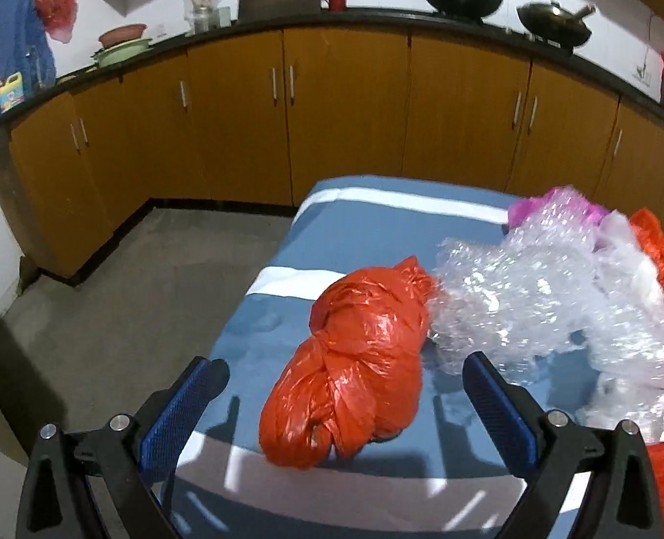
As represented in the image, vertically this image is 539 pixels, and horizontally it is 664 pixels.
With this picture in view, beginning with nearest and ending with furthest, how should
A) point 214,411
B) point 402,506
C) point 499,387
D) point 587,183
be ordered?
point 499,387 < point 402,506 < point 214,411 < point 587,183

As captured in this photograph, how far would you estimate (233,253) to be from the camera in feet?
3.501

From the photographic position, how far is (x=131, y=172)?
3.560ft

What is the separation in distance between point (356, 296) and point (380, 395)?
1.65 inches

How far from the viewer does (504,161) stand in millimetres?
824

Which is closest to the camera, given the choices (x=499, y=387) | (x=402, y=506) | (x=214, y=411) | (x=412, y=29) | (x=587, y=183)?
(x=499, y=387)

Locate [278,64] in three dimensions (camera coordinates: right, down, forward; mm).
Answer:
(-171, -644, 775)

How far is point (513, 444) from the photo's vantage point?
6.2cm

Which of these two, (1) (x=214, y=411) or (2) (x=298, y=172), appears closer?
(1) (x=214, y=411)

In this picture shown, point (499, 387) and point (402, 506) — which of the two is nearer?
point (499, 387)

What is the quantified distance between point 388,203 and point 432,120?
69.5 centimetres

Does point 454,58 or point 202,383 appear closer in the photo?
point 202,383

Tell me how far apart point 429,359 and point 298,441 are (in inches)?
3.88

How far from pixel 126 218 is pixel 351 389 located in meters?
1.429

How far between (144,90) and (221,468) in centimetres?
132.3

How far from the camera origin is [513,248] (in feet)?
0.494

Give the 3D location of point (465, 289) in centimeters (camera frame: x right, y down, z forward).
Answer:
(6.2, 0.9, 13.0)

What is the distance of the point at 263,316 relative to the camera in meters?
0.191

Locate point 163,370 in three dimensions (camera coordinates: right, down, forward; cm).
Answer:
(-47.6, 28.4, 71.8)

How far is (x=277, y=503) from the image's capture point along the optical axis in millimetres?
105

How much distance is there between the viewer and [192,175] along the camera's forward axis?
1.125 metres

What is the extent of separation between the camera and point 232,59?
776mm

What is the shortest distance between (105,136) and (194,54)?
50.6cm
